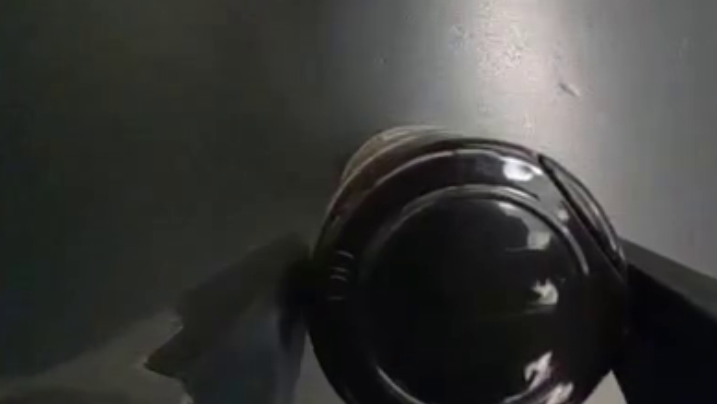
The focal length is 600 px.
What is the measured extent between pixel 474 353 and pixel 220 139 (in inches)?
4.90

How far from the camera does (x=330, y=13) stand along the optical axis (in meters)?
0.177

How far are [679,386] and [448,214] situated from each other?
0.127 feet

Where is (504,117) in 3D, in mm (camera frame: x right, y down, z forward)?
(45, -26, 179)

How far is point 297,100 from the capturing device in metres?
0.180

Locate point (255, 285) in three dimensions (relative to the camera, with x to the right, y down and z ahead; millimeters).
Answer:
(-14, 11, 83)

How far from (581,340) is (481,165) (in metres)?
0.027

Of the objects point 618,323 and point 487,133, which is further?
point 487,133

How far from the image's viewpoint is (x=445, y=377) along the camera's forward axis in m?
0.079

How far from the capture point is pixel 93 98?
0.182 m

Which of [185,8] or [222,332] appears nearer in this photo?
[222,332]

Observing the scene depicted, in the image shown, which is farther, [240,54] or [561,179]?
[240,54]

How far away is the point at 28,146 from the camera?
184 millimetres

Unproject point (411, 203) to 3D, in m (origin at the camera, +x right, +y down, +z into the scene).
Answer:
(0.007, 0.000, 0.077)

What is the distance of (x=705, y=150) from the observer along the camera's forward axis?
0.586 feet

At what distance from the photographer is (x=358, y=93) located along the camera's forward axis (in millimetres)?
180

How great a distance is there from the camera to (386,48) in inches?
6.99

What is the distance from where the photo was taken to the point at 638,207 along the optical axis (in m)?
0.182

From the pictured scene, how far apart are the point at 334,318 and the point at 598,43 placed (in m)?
0.138
